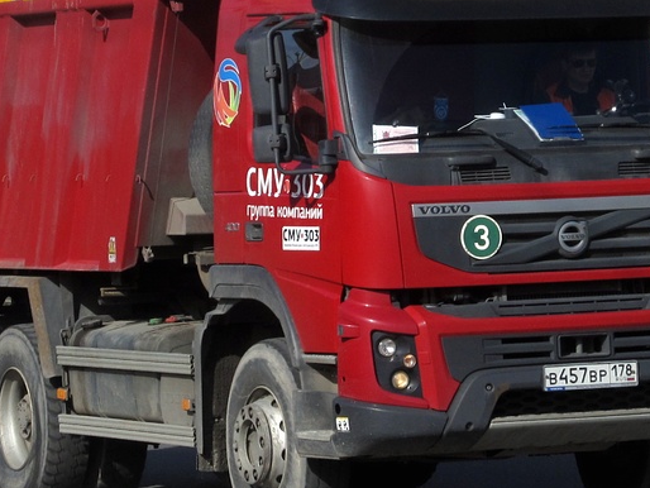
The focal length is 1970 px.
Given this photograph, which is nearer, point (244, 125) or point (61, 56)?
point (244, 125)

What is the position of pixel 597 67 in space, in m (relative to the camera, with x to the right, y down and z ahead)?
(1.30, -0.84, 9.32)

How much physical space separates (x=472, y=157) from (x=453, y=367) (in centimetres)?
95

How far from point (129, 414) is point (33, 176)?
174cm

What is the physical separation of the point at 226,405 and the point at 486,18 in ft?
7.97

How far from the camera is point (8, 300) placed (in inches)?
501

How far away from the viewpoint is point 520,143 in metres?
8.99

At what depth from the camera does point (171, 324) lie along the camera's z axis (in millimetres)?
10891

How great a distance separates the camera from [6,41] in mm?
12052

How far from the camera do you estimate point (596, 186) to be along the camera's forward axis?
353 inches

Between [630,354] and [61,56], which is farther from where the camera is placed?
[61,56]

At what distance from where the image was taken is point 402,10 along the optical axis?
29.5 ft

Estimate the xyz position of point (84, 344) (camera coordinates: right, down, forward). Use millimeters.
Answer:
(-1381, 575, 11313)

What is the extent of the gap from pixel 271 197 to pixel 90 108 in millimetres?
2041

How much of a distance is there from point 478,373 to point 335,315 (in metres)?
0.70

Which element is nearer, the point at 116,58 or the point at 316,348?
the point at 316,348

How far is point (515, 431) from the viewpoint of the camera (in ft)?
29.4

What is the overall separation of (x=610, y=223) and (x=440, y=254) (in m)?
0.82

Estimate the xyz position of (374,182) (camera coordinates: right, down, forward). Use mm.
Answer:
(224, -275, 8816)

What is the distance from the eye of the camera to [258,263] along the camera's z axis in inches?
380

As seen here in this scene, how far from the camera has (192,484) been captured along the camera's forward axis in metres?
12.8
